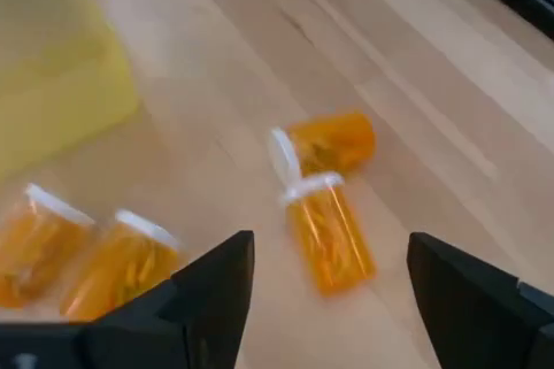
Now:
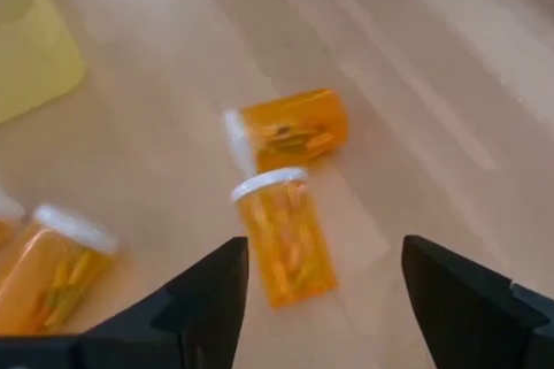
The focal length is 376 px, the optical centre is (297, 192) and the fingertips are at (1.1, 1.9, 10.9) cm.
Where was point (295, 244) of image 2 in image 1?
[337, 241]
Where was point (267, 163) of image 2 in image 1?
[308, 174]
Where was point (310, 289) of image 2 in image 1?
[351, 279]
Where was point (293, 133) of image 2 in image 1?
[330, 148]
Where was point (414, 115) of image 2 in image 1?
[426, 133]
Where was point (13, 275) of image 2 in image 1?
[101, 269]
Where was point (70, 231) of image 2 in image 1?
[146, 231]
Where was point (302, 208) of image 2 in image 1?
[343, 209]
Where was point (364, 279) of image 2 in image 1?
[394, 273]
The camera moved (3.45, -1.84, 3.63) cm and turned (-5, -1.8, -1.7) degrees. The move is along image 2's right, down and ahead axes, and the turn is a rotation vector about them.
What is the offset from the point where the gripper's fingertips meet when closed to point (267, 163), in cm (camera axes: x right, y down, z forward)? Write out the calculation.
Match in image 1: (308, 174)
Lens distortion: small
Without the rotation = (308, 174) rotated by (5, 1.8, 1.7) degrees = (321, 141)
Shift in x = 321 - 267 = 54 px
Pixels from centre = 321 - 297 = 24 px
Depth = (focal length * move right - pixels from centre * move ahead) / shift = (376 * 3.45 - 24 * 3.63) / 54 = (1297.2 - 87.12) / 54 = 1210.08 / 54 = 22.4 cm
Right of the camera = (x - centre x) * depth / focal length = (267 - 297) * 22.4 / 376 = -1.8 cm
Down from the camera = (y - centre y) * depth / focal length = (163 - 192) * 22.4 / 376 = -1.7 cm
From the fingertips = (right, down, depth) - fingertips = (-1.8, -1.7, 22.4) - (1.1, 1.9, 10.9) = (-2.9, -3.6, 11.5) cm
Between the fingers? no
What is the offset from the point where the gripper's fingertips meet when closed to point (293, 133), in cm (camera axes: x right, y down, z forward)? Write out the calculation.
Match in image 1: (330, 148)
Lens distortion: small
Without the rotation = (330, 148) rotated by (5, 1.8, 1.7) degrees = (344, 115)
Shift in x = 344 - 293 = 51 px
Pixels from centre = 344 - 297 = 47 px
Depth = (focal length * move right - pixels from centre * move ahead) / shift = (376 * 3.45 - 47 * 3.63) / 51 = (1297.2 - 170.61) / 51 = 1126.59 / 51 = 22.1 cm
Right of the camera = (x - centre x) * depth / focal length = (293 - 297) * 22.1 / 376 = -0.2 cm
Down from the camera = (y - centre y) * depth / focal length = (133 - 192) * 22.1 / 376 = -3.5 cm
From the fingertips = (right, down, depth) - fingertips = (-0.2, -3.5, 22.1) - (1.1, 1.9, 10.9) = (-1.3, -5.4, 11.2) cm
Between the fingers? no
